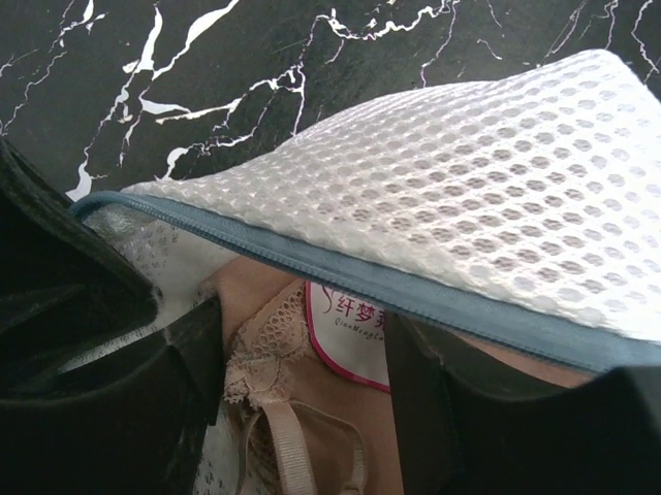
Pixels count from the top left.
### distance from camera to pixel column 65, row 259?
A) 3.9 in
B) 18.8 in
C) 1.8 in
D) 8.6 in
A

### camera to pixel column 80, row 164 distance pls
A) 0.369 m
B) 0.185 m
B

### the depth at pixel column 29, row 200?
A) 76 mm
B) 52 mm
A

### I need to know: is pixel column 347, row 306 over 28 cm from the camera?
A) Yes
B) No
B

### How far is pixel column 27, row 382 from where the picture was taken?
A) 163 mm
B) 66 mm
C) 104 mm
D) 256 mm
C

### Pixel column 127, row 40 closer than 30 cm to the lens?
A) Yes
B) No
A

